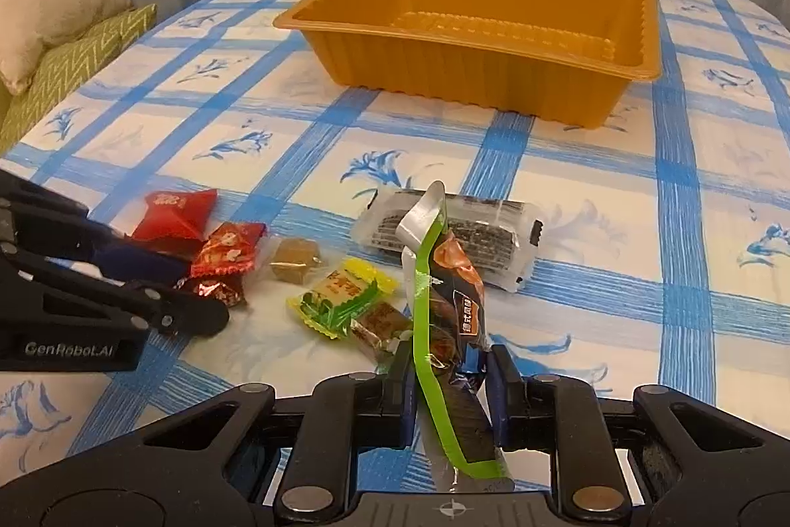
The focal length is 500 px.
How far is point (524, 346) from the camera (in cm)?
20.7
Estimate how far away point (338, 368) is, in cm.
20.0
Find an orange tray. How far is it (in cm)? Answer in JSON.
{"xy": [454, 21], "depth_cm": 45.4}
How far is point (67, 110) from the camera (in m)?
0.376
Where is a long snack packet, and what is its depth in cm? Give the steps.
Location: (444, 285)
Edge pixels: (412, 336), (484, 327)
Size in the image = √((484 - 412)² + (336 - 327)²) = 73 px
Actual size ≈ 2.1 cm
Distance from the camera = focal length · actual size / size in the image = 500 · 2.1 / 73 = 14.4 cm
